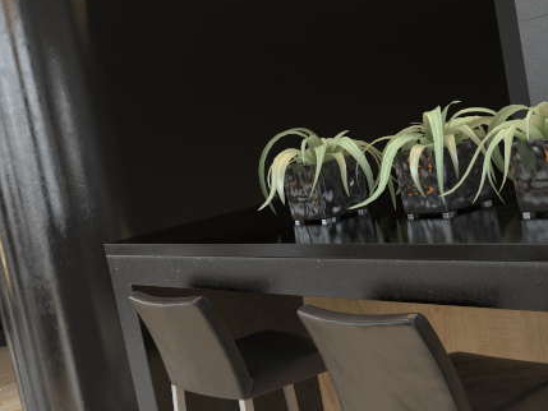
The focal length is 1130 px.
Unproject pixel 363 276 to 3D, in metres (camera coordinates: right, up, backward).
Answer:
(0.18, -0.15, -2.32)

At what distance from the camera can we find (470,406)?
2119 mm

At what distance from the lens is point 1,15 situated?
416 cm

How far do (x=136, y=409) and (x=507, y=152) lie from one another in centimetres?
264

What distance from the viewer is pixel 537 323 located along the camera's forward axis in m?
2.77

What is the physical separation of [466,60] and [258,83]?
2.33 m

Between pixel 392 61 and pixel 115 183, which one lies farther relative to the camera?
pixel 392 61

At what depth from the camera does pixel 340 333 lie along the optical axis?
87.5 inches

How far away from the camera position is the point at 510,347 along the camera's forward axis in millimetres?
2856

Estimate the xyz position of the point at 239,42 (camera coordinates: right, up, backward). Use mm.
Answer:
(-287, 1322, -9316)

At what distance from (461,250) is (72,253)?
2.47m

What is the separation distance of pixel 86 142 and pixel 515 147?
96.5 inches

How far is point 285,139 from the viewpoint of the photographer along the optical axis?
9.55 metres

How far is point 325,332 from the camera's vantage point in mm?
2278

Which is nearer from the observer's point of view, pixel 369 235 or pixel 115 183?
pixel 369 235

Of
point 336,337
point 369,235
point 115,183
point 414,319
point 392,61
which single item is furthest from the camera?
point 392,61

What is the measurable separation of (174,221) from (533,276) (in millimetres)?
7093

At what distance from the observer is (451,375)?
2.09 metres

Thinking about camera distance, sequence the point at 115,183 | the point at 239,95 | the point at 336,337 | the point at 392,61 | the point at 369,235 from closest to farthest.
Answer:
the point at 336,337, the point at 369,235, the point at 115,183, the point at 239,95, the point at 392,61

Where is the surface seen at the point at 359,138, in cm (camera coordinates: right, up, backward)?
(74, 58, -998)

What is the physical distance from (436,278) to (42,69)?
2.49 meters

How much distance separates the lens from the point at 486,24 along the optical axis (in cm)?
1084

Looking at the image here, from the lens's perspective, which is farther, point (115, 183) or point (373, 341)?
point (115, 183)
